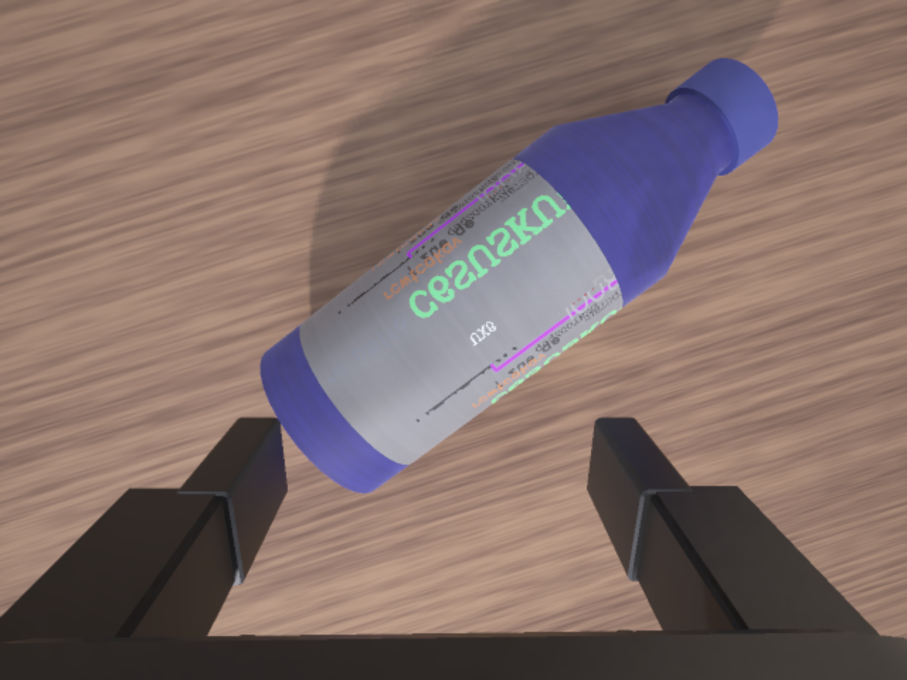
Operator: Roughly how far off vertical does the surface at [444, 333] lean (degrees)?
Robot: 79 deg
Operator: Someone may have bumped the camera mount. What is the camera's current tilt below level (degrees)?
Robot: 74 deg
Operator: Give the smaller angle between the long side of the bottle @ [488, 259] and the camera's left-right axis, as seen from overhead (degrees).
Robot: 37 deg
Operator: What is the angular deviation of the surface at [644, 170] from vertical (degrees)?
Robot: 60 deg
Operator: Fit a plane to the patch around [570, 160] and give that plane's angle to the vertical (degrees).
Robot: 45 deg
